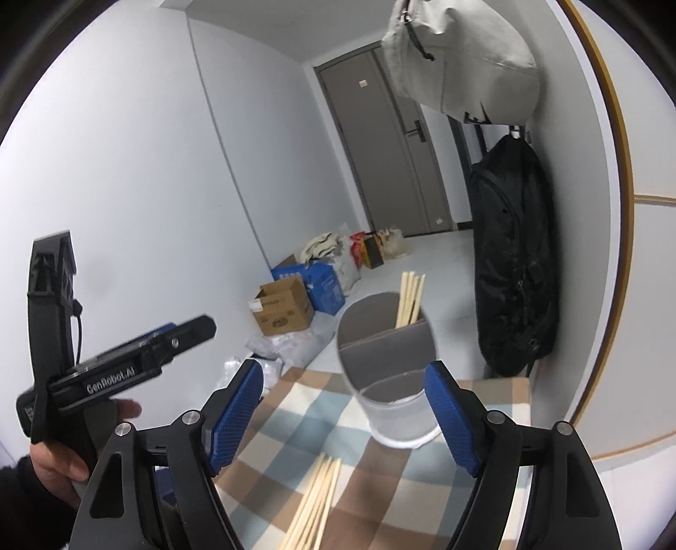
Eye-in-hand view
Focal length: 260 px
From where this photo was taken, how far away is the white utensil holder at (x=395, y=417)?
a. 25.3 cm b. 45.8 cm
a
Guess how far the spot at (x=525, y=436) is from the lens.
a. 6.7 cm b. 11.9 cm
a
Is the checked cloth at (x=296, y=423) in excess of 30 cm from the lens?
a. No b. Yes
b
